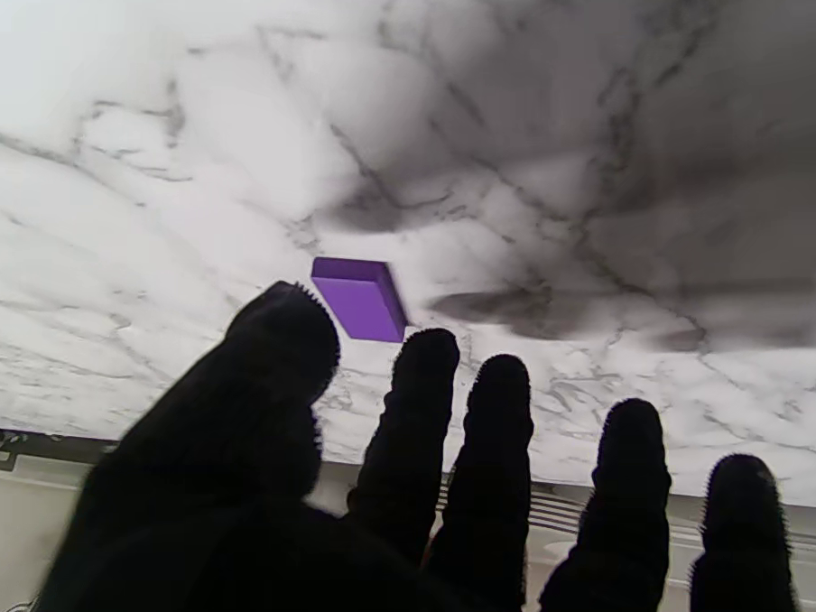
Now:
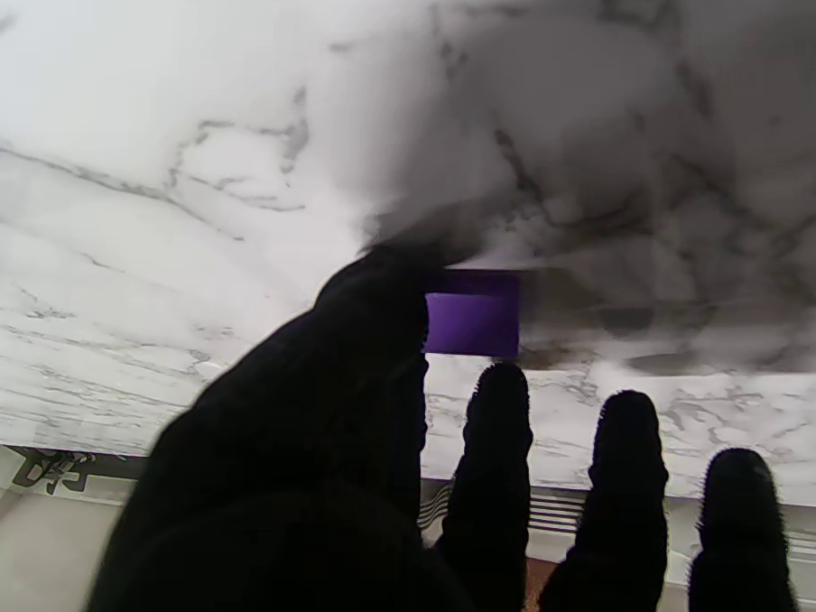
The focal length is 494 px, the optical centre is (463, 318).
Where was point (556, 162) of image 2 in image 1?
[383, 154]
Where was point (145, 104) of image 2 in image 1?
[47, 82]
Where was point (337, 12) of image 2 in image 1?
[188, 25]
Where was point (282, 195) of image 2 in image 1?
[171, 167]
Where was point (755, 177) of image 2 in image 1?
[535, 175]
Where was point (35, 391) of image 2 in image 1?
out of view
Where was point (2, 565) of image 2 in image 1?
out of view
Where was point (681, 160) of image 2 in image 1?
[476, 158]
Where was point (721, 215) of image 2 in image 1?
[523, 205]
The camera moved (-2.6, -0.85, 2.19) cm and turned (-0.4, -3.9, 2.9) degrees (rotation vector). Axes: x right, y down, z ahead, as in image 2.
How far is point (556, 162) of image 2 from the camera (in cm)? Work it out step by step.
Same point in image 1: (383, 154)
Lens distortion: small
Without the rotation = (383, 154) rotated by (0.4, 3.9, -2.9) degrees = (409, 155)
Disparity in x = 409 - 556 = -147 px
Pixels from centre = 409 - 463 = -54 px
Depth = (focal length * move right - pixels from centre * move ahead) / disparity = (494 * (-2.6) - (-54) * 2.19) / (-147) = (-1284.4 - (-118.26)) / (-147) = -1166.14 / (-147) = 7.9 cm
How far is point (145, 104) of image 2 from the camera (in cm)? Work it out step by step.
Same point in image 1: (47, 82)
Lens distortion: small
Without the rotation = (47, 82) rotated by (0.4, 3.9, -2.9) degrees = (90, 110)
Disparity in x = 90 - 145 = -55 px
Pixels from centre = 90 - 463 = -373 px
Depth = (focal length * move right - pixels from centre * move ahead) / disparity = (494 * (-2.6) - (-373) * 2.19) / (-55) = (-1284.4 - (-816.87)) / (-55) = -467.53 / (-55) = 8.5 cm
